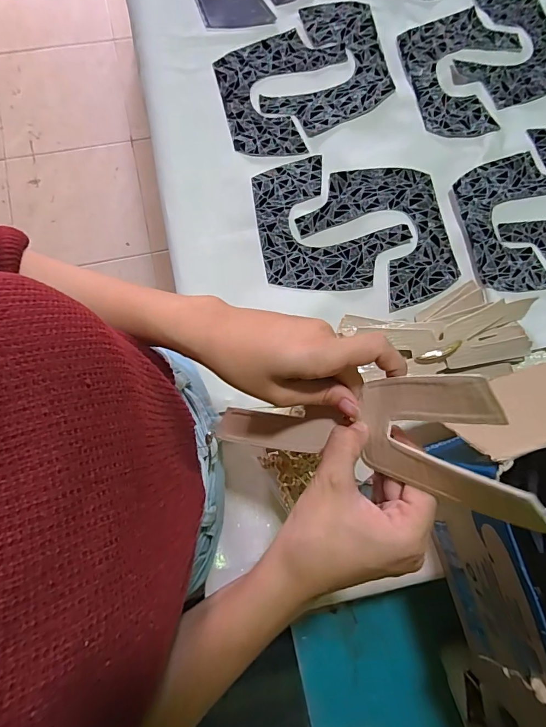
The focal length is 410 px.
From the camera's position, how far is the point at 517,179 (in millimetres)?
515

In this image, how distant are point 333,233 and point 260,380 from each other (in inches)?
12.71

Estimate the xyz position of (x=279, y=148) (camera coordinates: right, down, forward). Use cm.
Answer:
(0.9, -29.3, 52.8)

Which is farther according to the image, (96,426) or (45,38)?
(45,38)

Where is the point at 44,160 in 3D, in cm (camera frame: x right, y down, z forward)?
(-72.3, -64.6, 125.3)

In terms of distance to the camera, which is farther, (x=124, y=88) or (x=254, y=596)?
(x=124, y=88)

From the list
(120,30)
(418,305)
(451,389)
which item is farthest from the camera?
(120,30)

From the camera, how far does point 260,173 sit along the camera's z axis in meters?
0.52

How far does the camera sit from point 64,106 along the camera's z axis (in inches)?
49.65

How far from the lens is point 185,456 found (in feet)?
0.95

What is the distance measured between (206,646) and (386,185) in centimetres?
50.4

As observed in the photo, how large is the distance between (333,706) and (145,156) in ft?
4.57

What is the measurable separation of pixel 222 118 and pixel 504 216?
39.7cm

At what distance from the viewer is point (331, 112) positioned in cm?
52.8

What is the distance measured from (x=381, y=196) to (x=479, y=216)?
0.13 metres

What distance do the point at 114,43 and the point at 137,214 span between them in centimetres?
61.1

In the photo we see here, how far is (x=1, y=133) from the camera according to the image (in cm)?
125.5

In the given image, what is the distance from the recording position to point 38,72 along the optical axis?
1.28 meters

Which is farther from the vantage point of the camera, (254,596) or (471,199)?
(471,199)

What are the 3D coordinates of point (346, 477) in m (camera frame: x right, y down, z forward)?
(0.044, 0.066, 0.245)

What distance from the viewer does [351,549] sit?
0.23m

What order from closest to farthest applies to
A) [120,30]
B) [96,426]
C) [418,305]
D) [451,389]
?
[96,426] < [451,389] < [418,305] < [120,30]

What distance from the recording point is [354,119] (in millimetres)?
525
